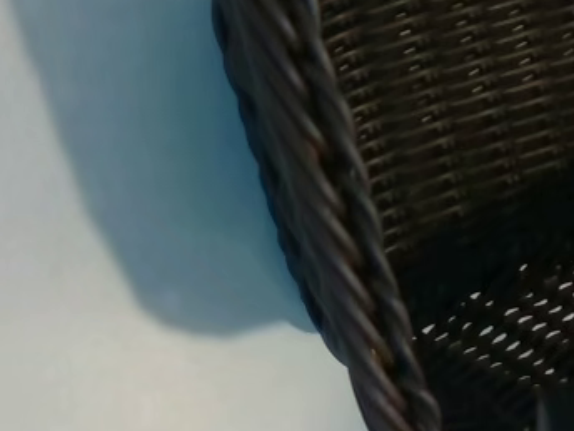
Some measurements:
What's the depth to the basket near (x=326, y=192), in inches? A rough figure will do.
I'd estimate 7 inches.
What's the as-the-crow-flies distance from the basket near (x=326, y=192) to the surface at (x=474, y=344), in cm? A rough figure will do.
Looks like 11 centimeters.
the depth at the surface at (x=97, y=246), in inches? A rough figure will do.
10 inches from the camera.
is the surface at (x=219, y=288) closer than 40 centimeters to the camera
Yes
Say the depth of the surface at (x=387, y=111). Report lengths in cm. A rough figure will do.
Depth: 27 centimeters.
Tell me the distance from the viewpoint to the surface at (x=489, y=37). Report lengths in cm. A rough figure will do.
About 27 centimeters from the camera.
